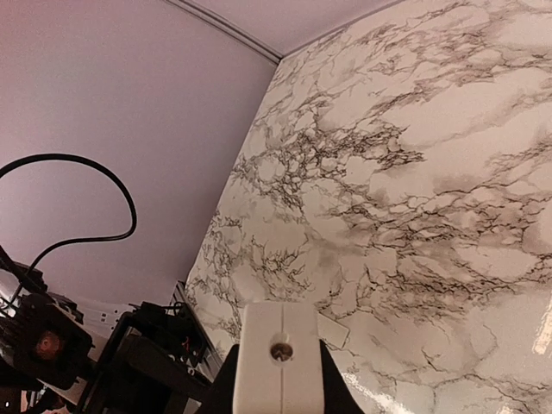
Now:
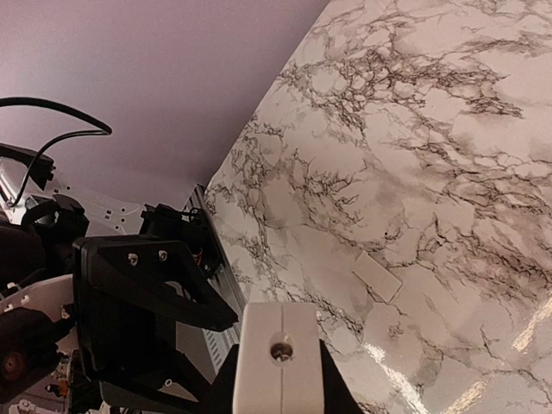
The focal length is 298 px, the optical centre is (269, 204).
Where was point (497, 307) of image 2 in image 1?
[431, 328]
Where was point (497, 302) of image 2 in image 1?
[430, 323]
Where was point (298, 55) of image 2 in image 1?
[246, 149]
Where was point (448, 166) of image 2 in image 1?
[369, 222]
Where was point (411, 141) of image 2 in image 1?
[339, 208]
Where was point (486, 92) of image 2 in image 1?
[392, 147]
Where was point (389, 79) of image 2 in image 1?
[316, 158]
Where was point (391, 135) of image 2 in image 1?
[323, 207]
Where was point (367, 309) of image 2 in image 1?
hidden
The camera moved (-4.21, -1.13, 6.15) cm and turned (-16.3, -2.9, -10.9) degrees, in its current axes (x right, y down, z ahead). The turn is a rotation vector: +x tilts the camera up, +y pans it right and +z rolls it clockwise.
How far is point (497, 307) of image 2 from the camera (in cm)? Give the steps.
Match in image 1: (431, 328)
Lens distortion: too large to triangulate
Depth ≈ 17.6 cm
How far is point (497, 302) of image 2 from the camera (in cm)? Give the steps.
Match in image 1: (430, 323)
Lens distortion: too large to triangulate
Depth ≈ 17.8 cm
